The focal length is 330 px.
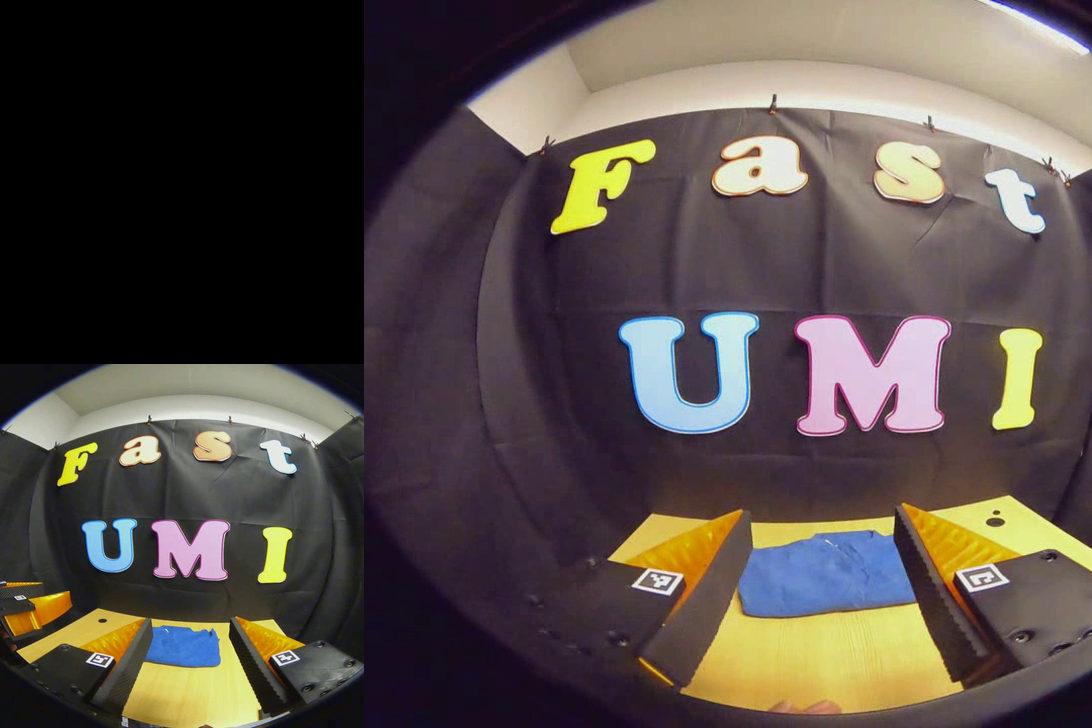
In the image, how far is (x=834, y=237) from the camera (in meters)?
0.656

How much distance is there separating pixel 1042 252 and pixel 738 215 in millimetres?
903

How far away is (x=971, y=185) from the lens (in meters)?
0.588

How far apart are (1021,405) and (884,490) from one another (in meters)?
0.474

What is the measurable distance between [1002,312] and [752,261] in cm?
66.2

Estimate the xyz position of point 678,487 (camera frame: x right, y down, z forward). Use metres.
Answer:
(-0.155, 0.376, 0.825)

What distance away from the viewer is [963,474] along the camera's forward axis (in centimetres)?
64.9

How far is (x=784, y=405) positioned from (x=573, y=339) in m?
0.590

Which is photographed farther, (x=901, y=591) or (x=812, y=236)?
(x=812, y=236)

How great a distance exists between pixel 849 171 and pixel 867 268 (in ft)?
1.025

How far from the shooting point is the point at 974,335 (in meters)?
0.618

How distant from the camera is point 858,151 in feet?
2.102

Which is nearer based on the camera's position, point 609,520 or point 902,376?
point 902,376

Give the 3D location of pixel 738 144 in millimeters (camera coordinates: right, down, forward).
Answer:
(-25, -659, 684)

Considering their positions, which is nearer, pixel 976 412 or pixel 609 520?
pixel 976 412

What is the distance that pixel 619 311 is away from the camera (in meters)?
0.773

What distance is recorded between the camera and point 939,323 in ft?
2.066

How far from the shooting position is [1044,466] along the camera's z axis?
23.32 inches

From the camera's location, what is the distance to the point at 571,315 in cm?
79.6

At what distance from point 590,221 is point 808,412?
803mm

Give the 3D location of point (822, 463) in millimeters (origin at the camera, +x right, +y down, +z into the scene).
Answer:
(225, 283, 742)
